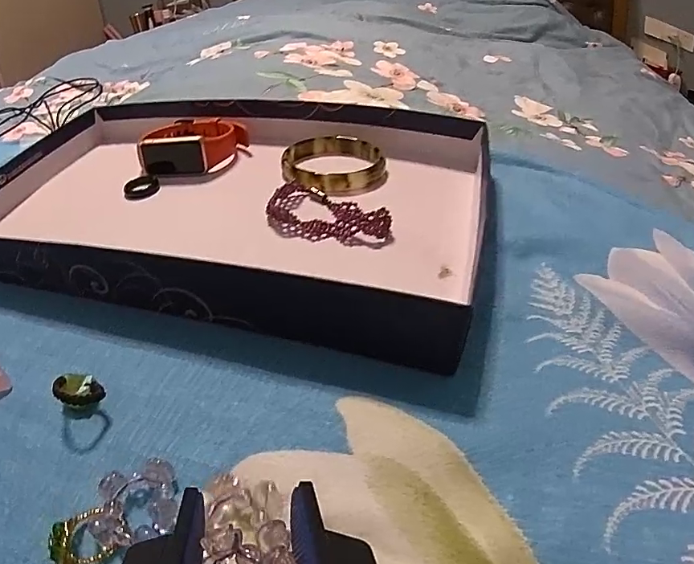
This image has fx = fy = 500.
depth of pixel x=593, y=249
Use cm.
Pixel x=593, y=249 sits about 24.0 centimetres away.
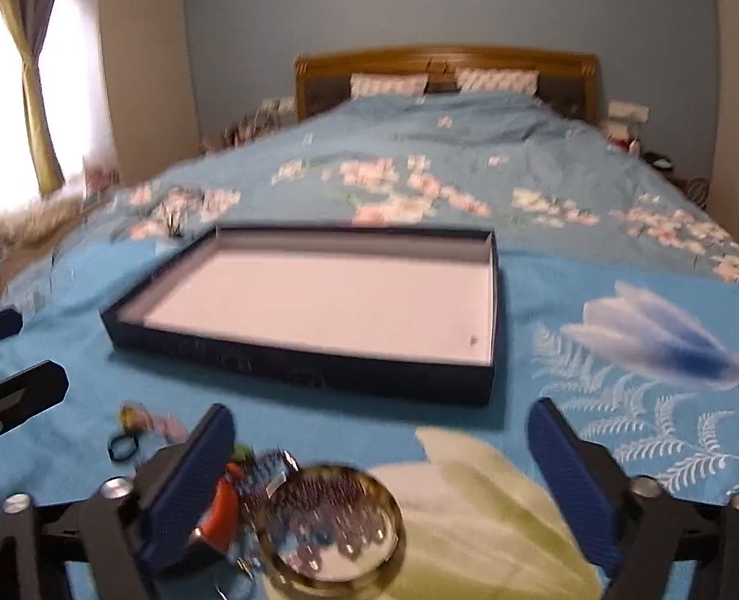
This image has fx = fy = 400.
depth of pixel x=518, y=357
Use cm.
Pixel x=518, y=357 sits about 24.4 centimetres away.
